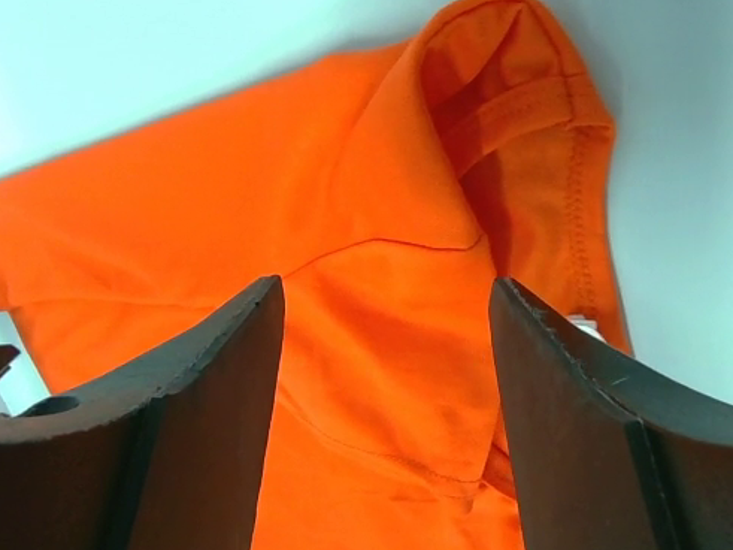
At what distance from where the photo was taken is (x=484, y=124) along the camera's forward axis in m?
0.206

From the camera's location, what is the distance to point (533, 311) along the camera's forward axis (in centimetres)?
11.7

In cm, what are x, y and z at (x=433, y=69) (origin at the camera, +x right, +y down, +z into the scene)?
(2.3, -7.0, 20.0)

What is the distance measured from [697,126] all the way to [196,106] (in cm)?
24.6

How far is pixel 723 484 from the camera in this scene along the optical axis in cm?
4.9

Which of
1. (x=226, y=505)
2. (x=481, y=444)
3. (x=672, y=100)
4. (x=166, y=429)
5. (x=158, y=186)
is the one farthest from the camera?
(x=158, y=186)

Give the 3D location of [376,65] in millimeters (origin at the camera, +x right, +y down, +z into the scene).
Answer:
(4, -85, 237)

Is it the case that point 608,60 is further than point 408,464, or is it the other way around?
point 408,464

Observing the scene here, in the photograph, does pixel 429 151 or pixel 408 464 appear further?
pixel 408 464

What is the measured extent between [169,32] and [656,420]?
32.9 cm

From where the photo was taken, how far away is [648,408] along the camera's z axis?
0.074 metres

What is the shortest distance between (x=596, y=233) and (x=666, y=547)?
0.542 ft

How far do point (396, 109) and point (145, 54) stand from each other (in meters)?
0.205

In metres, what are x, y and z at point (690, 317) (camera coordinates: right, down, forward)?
(0.115, 0.015, 0.199)

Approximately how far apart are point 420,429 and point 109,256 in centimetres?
25.7

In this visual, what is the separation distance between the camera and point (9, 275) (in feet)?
1.726

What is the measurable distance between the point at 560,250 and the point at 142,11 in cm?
27.0

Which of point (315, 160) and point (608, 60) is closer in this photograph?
point (608, 60)

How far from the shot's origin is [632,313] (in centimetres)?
21.1

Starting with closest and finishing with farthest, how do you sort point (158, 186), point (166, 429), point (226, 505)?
point (166, 429) < point (226, 505) < point (158, 186)

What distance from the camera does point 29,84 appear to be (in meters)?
0.421

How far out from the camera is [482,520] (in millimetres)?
276

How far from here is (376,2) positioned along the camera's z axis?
243mm
